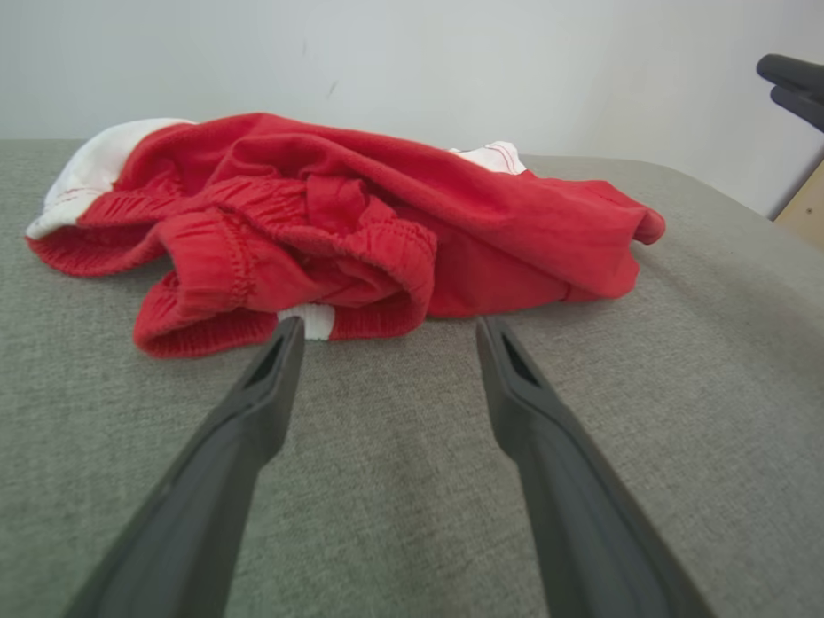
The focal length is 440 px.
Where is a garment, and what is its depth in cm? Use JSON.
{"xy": [348, 229], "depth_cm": 13.3}
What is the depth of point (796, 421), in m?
0.191
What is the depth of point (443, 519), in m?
0.118
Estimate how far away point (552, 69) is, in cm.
55.3
